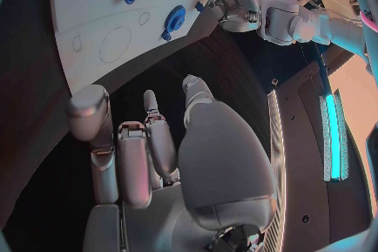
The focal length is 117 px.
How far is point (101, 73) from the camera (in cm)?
18.0
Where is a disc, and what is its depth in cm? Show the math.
Position in the image: (174, 20)
Opposite edges: (168, 33), (182, 6)
Size in pixels = sqrt((182 - 168)^2 + (33 - 6)^2) = 30 px
Real size: about 6.0 cm
Depth = focal length * real size / size in pixels = 117 * 6.0 / 30 = 23.4 cm
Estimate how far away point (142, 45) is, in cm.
23.1
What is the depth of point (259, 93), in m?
2.159
